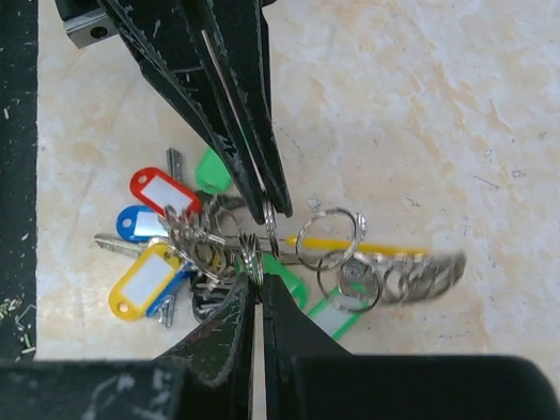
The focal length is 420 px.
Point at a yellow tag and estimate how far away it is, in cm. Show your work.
Location: (152, 271)
Endpoints: (117, 316), (167, 252)
Apparent span = sqrt((167 - 117)^2 + (316 - 252)^2) = 81 px
Real span: about 4.3 cm
Distance = focal length * real span / apparent span = 420 * 4.3 / 81 = 22.3 cm
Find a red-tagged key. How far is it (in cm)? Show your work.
Location: (152, 185)
Endpoints: (154, 210), (174, 181)
Apparent span = sqrt((174 - 154)^2 + (210 - 181)^2) = 35 px
Real span: about 2.0 cm
Distance = focal length * real span / apparent span = 420 * 2.0 / 35 = 24.0 cm
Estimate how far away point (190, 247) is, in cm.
21.0
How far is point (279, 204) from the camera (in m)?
0.137
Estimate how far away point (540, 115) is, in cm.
29.8
